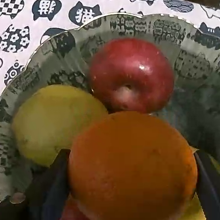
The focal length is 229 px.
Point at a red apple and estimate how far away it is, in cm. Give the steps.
Position in the image: (131, 76)
Opposite edges: (89, 72), (174, 77)
Size in pixels = sqrt((174 - 89)^2 + (77 - 72)^2) = 85 px
Physical size ≈ 7.0 cm
Depth = focal length * physical size / size in pixels = 229 * 7.0 / 85 = 18.9 cm
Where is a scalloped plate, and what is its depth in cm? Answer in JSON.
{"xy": [211, 50], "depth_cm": 21.9}
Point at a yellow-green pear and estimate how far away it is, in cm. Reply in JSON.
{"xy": [54, 123], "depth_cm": 15.0}
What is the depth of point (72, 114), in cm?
15.4
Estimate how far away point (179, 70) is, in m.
0.24
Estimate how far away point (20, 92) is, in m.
0.17
